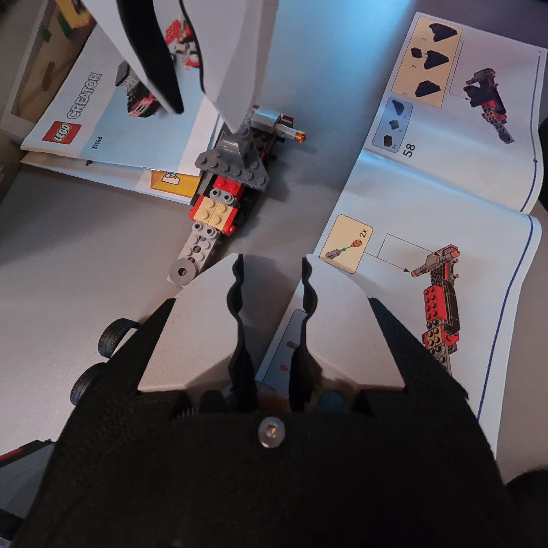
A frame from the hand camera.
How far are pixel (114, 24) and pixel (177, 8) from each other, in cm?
21.1 cm

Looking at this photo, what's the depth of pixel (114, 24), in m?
0.078 m

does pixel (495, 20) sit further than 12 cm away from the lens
Yes

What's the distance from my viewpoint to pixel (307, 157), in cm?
17.5 cm

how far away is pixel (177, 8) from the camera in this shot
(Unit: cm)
21.2 cm

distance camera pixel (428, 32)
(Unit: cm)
21.8 cm

